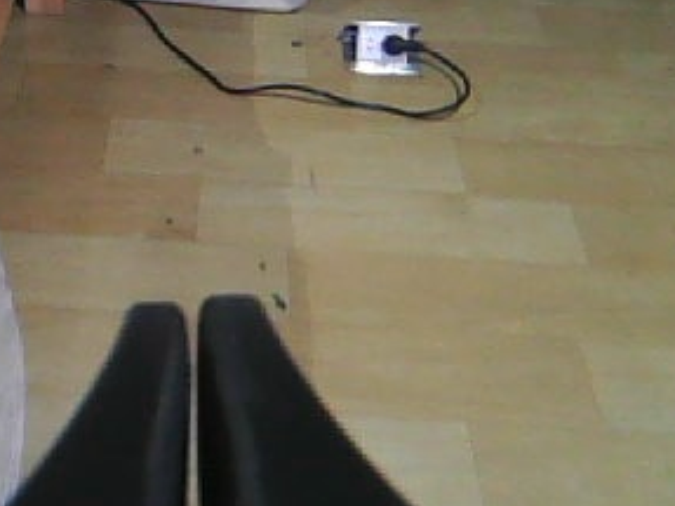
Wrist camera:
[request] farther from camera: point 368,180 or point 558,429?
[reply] Point 368,180.
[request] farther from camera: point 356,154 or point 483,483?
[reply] Point 356,154.
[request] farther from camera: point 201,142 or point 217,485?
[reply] Point 201,142.
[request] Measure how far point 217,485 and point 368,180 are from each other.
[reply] About 1.52 m.
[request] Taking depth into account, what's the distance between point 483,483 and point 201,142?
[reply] About 0.63 m.
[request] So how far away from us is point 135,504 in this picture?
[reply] About 0.08 m.
